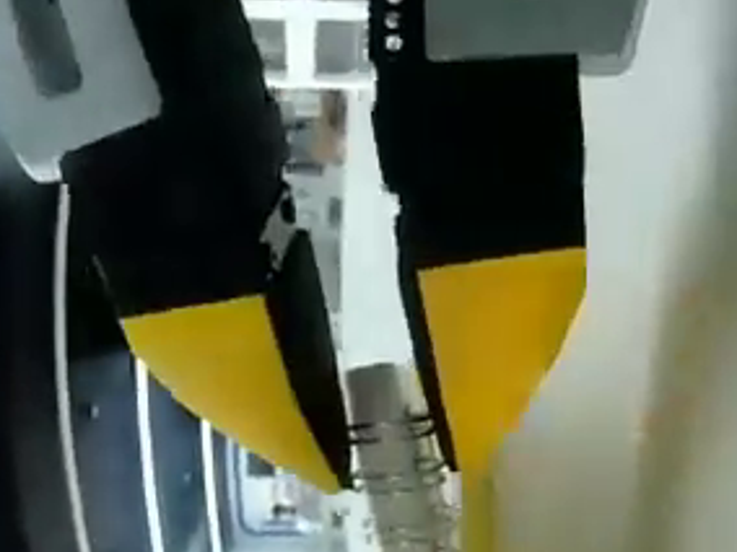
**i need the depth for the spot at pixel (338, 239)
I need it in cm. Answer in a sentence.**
The photo places the spot at pixel (338, 239) at a depth of 261 centimeters.

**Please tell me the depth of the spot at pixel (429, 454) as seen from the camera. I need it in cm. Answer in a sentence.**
The z-distance from the camera to the spot at pixel (429, 454) is 9 centimeters.

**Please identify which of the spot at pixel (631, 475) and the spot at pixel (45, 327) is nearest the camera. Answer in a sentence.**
In the depth comparison of the spot at pixel (631, 475) and the spot at pixel (45, 327), the closer one is the spot at pixel (631, 475).

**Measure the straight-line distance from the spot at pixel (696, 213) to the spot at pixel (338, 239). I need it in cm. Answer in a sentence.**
As the crow flies, the spot at pixel (696, 213) to the spot at pixel (338, 239) is 255 centimeters.

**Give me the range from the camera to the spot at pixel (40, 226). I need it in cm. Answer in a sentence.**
The distance from the camera to the spot at pixel (40, 226) is 313 centimeters.

